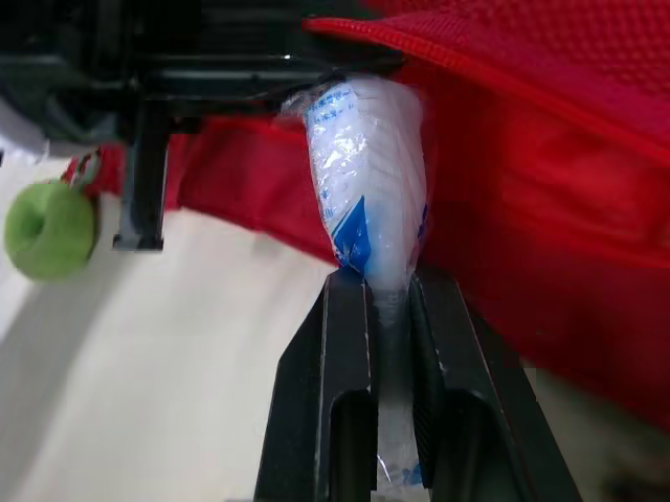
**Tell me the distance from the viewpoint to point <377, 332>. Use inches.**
2.9 inches

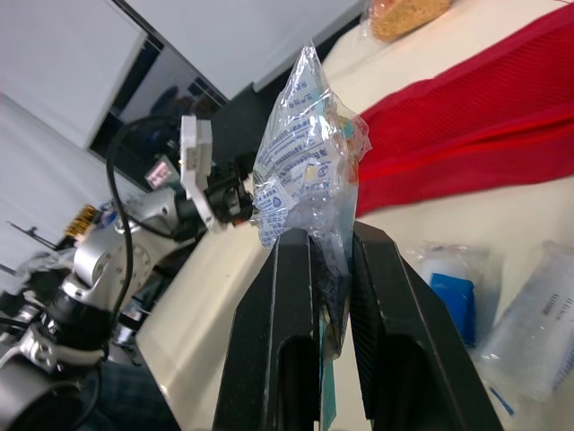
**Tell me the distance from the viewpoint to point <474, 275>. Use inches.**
8.8 inches

